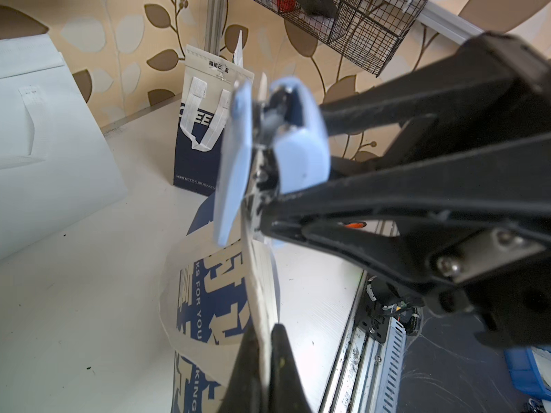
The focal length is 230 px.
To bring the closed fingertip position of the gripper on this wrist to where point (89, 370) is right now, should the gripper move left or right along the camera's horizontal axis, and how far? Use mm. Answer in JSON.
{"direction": "left", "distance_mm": 264}

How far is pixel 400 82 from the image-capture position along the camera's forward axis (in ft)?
0.26

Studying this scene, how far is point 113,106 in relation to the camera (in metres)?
0.56

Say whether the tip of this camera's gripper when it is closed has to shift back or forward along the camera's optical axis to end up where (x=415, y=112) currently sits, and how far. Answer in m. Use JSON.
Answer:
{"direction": "back", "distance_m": 0.017}

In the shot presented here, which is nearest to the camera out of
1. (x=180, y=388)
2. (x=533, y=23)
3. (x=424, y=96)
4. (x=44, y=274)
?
(x=424, y=96)

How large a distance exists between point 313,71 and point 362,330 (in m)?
0.62

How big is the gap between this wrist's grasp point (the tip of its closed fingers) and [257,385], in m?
0.03

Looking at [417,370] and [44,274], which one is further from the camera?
[417,370]

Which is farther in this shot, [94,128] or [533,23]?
[533,23]

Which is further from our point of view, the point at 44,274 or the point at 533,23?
the point at 533,23

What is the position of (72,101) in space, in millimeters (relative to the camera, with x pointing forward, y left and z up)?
(348, 321, 155)

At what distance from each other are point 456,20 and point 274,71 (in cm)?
43.6

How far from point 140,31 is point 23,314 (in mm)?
575

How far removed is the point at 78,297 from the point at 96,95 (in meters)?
0.42

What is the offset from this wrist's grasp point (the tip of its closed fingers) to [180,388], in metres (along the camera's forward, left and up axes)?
(0.125, 0.088, -0.115)

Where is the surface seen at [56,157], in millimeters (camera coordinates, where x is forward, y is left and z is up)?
(352, 350, 74)

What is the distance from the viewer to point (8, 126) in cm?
30.5

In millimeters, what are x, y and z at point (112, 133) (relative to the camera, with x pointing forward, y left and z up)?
(554, 404, 170)

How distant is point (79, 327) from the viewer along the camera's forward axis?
340mm

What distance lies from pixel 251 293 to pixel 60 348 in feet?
1.35

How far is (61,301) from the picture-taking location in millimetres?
349

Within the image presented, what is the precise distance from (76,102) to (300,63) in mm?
543

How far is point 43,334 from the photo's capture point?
0.32 meters

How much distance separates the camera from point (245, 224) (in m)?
0.10

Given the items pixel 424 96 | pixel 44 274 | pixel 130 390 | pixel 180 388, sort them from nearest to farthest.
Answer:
pixel 424 96 < pixel 180 388 < pixel 130 390 < pixel 44 274

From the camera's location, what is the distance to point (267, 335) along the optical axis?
0.270ft

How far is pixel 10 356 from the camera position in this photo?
0.30 m
